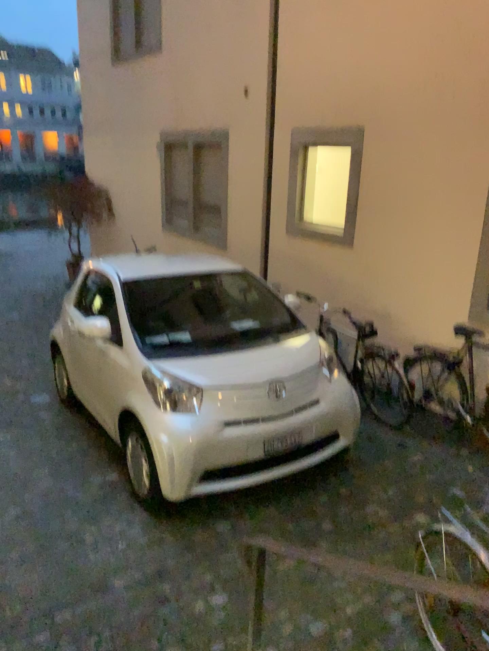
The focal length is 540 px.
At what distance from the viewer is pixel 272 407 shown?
3.53 m

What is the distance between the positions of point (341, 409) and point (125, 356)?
5.27 ft

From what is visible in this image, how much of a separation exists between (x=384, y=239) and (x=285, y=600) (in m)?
3.28

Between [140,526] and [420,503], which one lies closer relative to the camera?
[140,526]

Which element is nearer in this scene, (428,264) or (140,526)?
(140,526)

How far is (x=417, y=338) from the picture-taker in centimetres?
487

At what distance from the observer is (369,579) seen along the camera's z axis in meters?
2.78

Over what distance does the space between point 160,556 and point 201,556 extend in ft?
0.76

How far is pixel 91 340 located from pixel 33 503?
114cm

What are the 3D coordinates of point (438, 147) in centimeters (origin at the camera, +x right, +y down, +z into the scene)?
(161, -142, 448)

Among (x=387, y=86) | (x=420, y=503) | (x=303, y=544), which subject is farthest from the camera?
(x=387, y=86)

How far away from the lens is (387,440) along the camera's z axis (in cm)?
450

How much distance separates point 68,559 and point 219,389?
50.8 inches

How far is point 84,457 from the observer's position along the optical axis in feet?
13.7

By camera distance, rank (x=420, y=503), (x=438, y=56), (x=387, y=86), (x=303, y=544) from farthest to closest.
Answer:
(x=387, y=86)
(x=438, y=56)
(x=420, y=503)
(x=303, y=544)

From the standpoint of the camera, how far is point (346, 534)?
3295 millimetres

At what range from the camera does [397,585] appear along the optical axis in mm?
2506

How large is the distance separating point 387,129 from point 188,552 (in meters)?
3.90

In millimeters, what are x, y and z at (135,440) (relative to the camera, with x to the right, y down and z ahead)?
(-722, 811, 3592)

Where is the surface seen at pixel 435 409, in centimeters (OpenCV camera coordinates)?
(165, 78, 463)

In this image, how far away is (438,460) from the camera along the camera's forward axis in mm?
4156

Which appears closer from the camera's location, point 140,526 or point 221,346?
point 140,526

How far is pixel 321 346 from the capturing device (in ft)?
13.7
